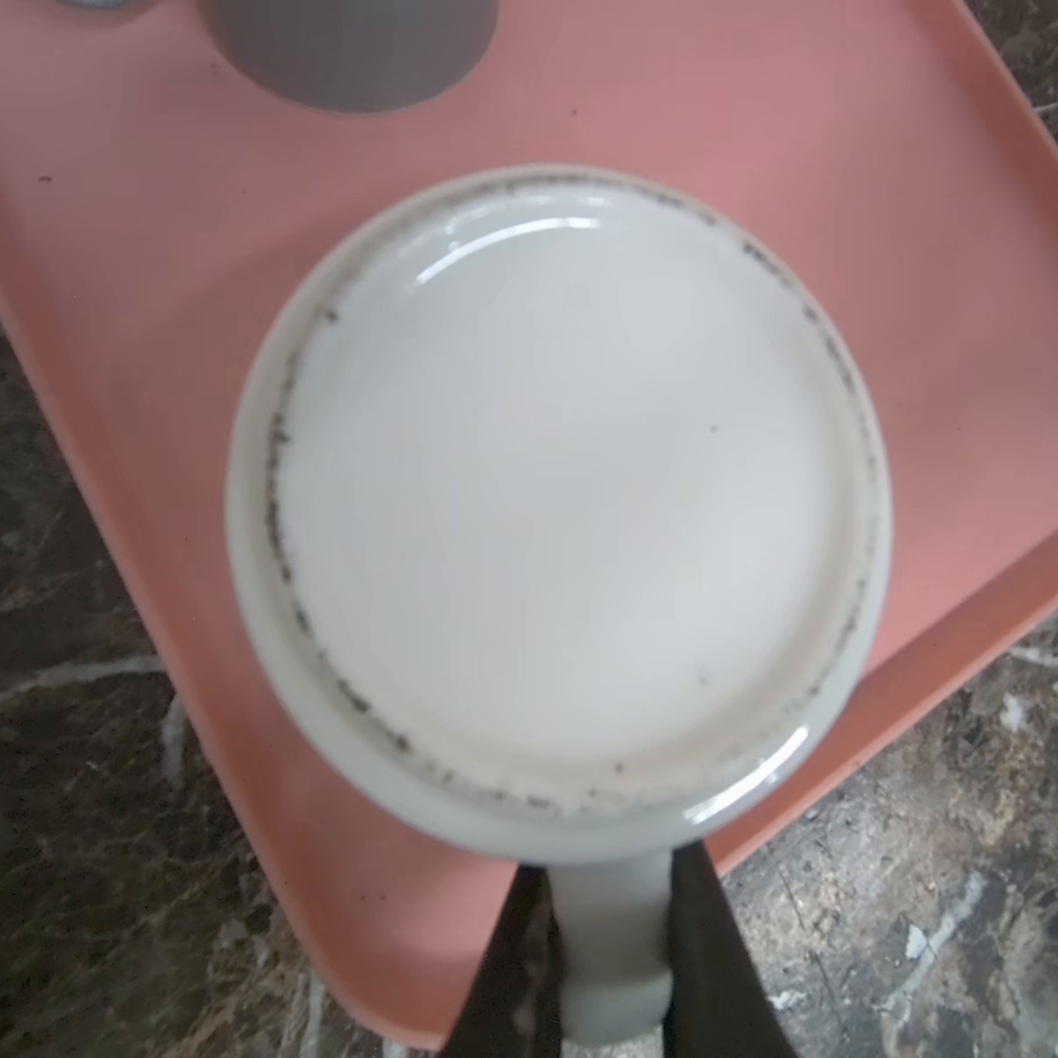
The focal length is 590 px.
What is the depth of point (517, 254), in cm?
7.2
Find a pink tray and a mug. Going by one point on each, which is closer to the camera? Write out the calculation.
Pink tray: pixel (145, 192), depth: about 14.9 cm
Mug: pixel (557, 475), depth: about 7.0 cm
Depths: 7.0 < 14.9
Closer: mug
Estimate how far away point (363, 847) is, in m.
0.131
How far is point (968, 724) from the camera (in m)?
0.160
